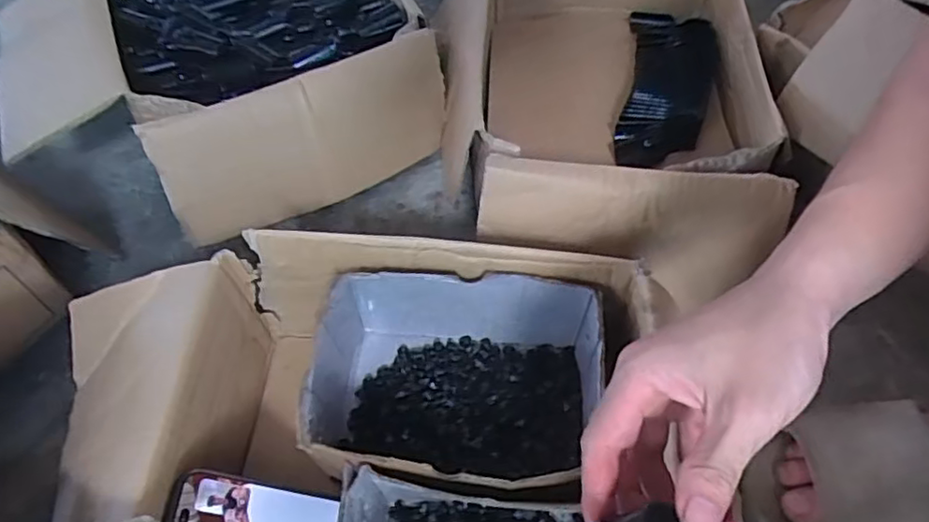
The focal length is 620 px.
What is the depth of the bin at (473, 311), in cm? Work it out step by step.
Endpoints: (302, 387), (603, 387)
Real size ≈ 23.5 cm
Apparent size = 603 - 302 = 301 px
Depth = focal length · real size / apparent size = 620 · 23.5 / 301 = 48.4 cm
